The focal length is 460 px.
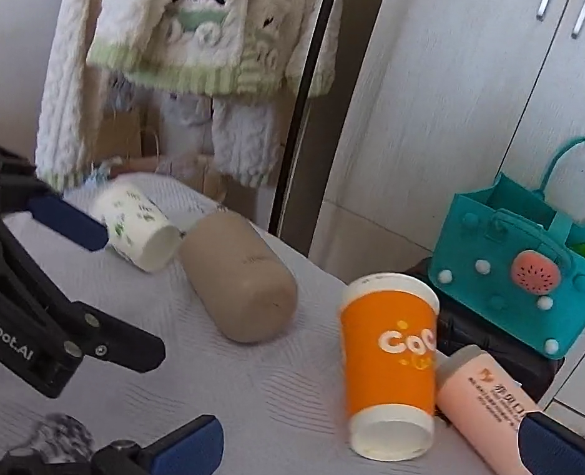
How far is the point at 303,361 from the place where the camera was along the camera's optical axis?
0.39 metres

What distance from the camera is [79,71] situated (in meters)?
0.92

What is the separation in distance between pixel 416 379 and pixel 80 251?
0.36 m

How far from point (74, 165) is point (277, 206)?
1.721 ft

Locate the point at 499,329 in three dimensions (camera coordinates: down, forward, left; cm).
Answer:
(15.9, 76.2, -36.7)

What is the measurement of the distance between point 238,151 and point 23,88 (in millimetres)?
834

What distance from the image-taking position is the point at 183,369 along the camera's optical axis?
0.36m

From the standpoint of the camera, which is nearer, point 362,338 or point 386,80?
point 362,338

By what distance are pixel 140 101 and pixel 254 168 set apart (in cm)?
67.7

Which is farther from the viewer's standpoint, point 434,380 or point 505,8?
point 505,8

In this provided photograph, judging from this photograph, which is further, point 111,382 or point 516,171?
point 516,171

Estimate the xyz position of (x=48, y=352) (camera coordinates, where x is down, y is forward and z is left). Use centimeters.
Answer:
(3.4, 13.7, 8.3)

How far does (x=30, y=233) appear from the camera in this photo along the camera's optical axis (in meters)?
0.47

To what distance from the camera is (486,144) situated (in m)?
0.86

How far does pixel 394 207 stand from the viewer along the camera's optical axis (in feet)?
3.33

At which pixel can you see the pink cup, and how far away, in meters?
[487,409], 0.313 meters

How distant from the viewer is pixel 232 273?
14.66 inches

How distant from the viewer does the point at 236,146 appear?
3.821ft

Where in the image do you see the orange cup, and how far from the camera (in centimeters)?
[390, 366], 31.7 centimeters
